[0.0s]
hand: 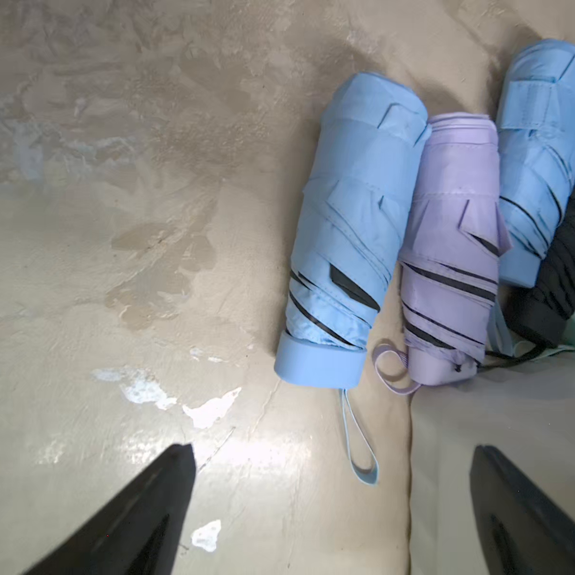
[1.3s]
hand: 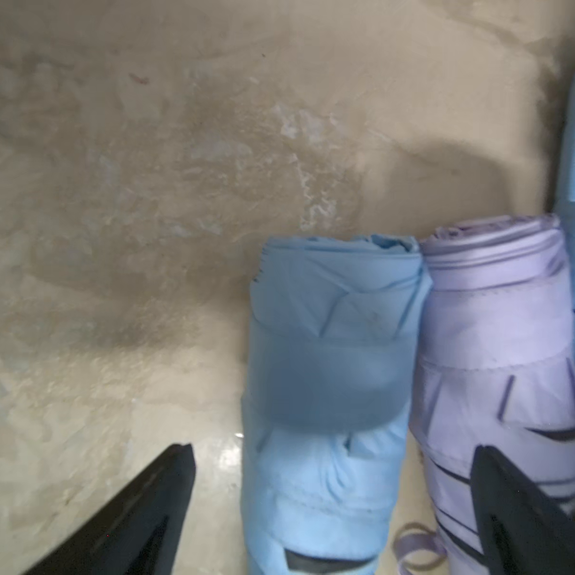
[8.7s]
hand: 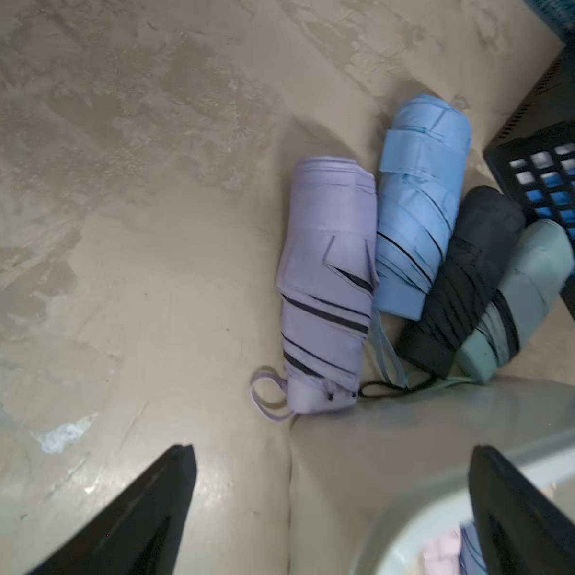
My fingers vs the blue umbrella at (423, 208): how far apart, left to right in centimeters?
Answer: right 6.4 cm
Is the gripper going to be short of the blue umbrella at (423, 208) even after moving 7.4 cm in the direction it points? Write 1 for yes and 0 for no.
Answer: 1
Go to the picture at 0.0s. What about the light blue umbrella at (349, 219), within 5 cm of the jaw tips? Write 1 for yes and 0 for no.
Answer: 0
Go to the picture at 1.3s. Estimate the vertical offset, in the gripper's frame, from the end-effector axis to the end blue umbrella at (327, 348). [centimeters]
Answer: up 3.0 cm
